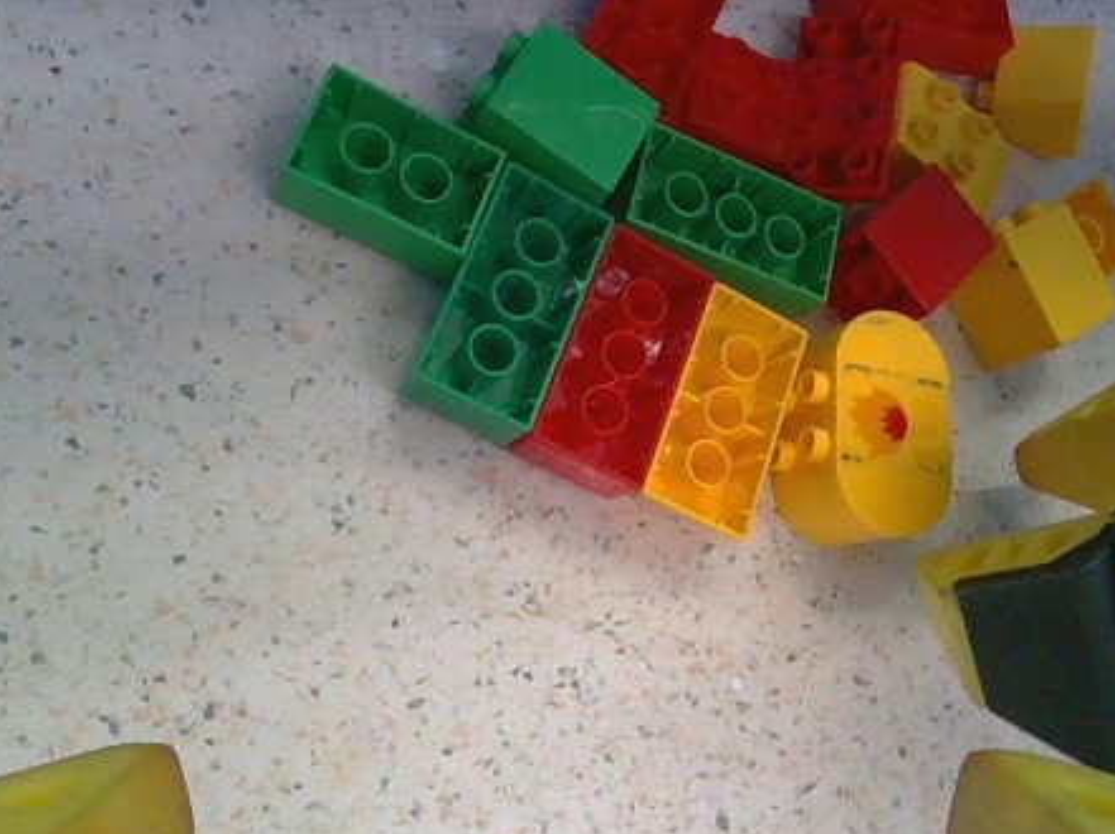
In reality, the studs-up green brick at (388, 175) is two inches wide.
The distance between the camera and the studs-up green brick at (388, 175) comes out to ten inches.
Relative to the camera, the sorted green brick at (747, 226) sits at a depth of eleven inches.
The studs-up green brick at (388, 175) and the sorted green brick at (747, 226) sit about four inches from each other.
